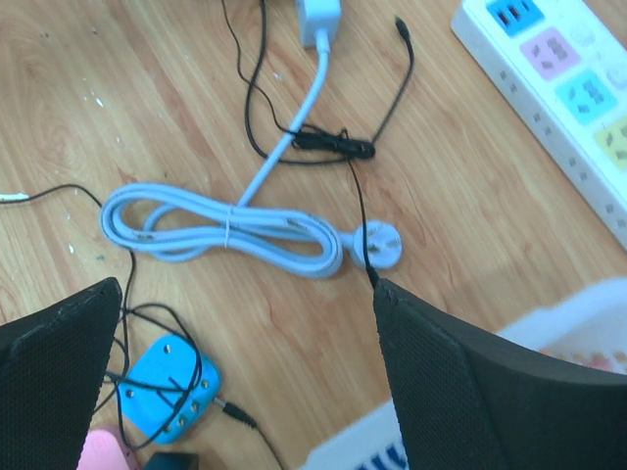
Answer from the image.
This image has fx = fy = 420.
> Give the distance from the end effector fingertips to the white perforated plastic basket at <610, 330>. Answer in a sentence.
The straight-line distance between the gripper tips and the white perforated plastic basket at <610, 330> is 215 mm.
